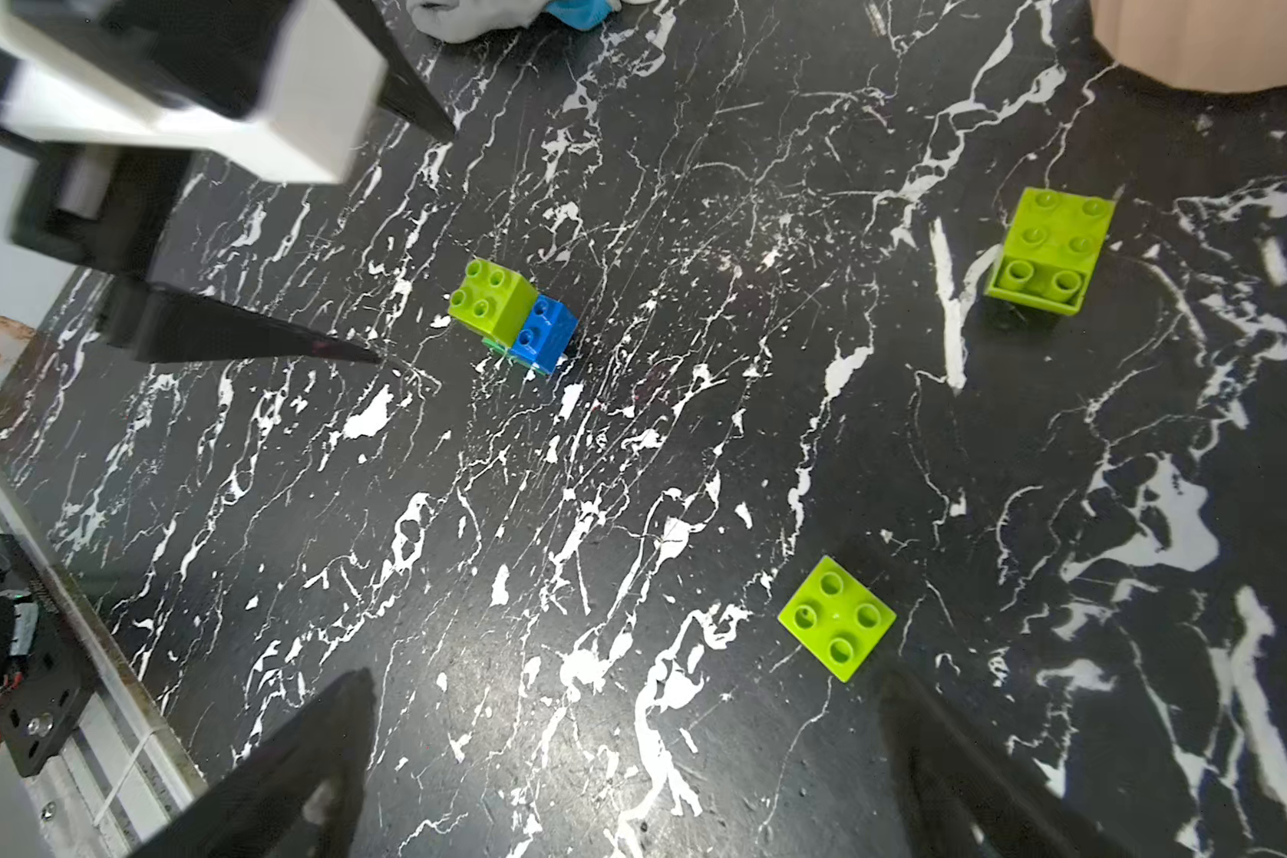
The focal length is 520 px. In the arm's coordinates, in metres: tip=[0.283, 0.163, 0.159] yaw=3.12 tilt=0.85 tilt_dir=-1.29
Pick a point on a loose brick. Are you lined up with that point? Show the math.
Loose brick: at (839, 618)
Where the gripper would land, going straight down: (743, 640)
Offset right in the image ≈ 0.041 m
Offset up in the image ≈ 0.010 m
Image right, in the arm's axes = (cos(yaw), sin(yaw)) = (cos(3.12), sin(3.12)) = (-1.000, 0.022)
Image up, in the arm's axes = (-sin(yaw), cos(yaw)) = (-0.022, -1.000)
Move = offset right × image right + offset up × image up = 0.041 × (-1.000, 0.022) + 0.010 × (-0.022, -1.000) = (-0.041, -0.009) m
Target = tip + move = (0.283, 0.163) + (-0.041, -0.009) = (0.242, 0.154) m
Length of the move = √((-0.041)² + (-0.009)²) = 0.042 m
Lined up (within 0.02 m)? 0.042 ≥ 0.02, so no
